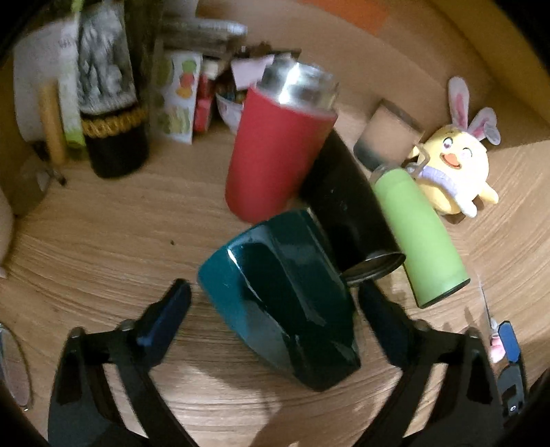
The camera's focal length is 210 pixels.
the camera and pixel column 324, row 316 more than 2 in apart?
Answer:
yes
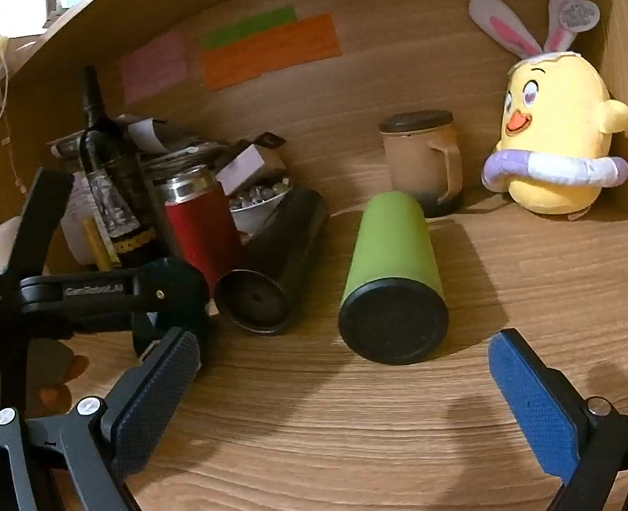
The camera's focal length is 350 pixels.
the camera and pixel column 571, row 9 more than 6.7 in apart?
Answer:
yes
